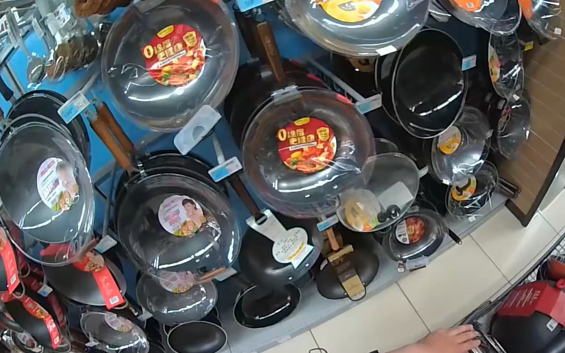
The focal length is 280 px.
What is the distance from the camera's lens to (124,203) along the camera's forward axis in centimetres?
64.9

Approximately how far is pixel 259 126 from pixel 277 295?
88.1 cm

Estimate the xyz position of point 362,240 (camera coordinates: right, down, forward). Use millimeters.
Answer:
(398, 318, 1339)

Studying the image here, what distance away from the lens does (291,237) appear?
1.039 meters

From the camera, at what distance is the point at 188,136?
63.4cm

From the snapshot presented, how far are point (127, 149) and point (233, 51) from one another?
15.16 inches

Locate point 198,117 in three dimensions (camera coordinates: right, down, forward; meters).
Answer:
(-0.196, -0.138, 0.623)

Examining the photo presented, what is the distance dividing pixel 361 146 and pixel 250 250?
0.510 meters

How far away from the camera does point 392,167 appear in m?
0.907

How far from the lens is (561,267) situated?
2.159 ft

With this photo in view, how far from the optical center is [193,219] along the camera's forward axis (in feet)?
2.807

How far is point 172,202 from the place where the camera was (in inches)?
32.15

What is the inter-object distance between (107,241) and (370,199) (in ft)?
3.158

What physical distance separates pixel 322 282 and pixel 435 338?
882 mm

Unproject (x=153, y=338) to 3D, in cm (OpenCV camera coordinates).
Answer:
(-77.1, 86.3, 127.1)

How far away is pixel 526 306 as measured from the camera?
1.830 ft

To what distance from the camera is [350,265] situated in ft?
4.309

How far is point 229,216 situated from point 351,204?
1.656 ft
